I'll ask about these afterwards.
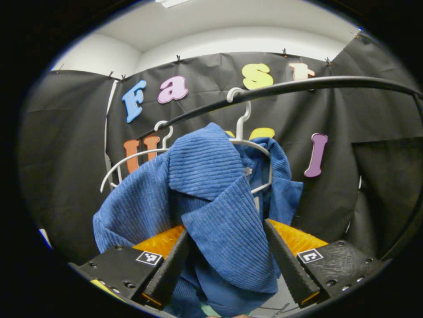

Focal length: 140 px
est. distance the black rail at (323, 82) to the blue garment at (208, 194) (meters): 0.178
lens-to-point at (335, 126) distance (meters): 0.579
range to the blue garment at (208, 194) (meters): 0.110
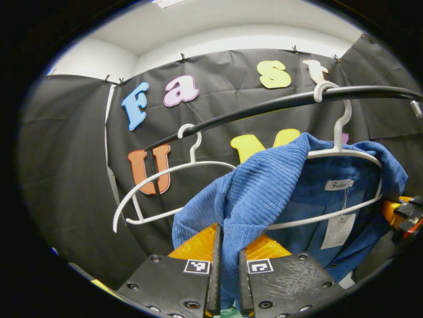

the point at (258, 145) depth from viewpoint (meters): 0.574
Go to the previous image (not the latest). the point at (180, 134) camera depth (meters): 0.753
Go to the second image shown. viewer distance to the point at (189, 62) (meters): 0.655
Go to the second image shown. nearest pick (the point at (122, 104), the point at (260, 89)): point at (260, 89)
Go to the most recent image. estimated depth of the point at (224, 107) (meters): 0.620
